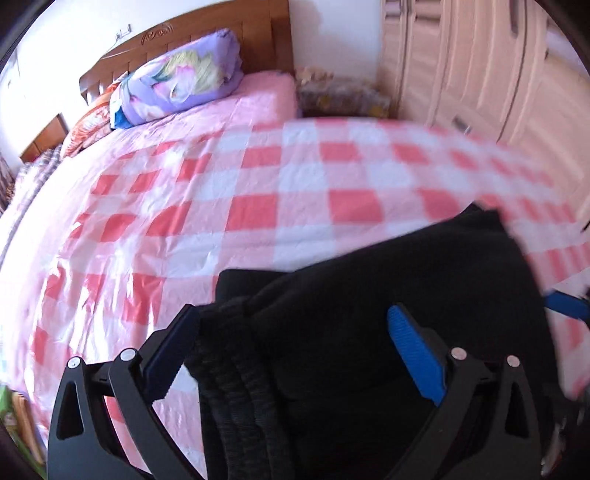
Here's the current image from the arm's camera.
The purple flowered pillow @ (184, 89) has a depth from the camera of 723 mm.
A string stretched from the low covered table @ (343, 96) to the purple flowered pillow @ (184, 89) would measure 842 mm.
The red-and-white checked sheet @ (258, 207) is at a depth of 254 mm.
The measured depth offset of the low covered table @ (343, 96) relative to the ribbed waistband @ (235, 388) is 971 mm.
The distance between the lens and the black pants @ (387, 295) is 118 mm.
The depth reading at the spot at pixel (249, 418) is 95 mm.
